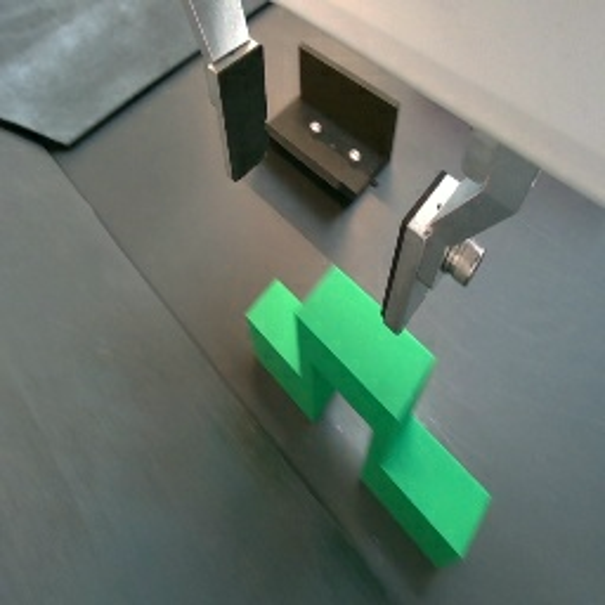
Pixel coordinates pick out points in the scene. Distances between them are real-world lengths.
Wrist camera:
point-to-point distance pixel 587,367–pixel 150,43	49.6 cm
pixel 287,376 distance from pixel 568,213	27.8 cm
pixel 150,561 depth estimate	15.5 cm
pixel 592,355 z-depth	26.9 cm
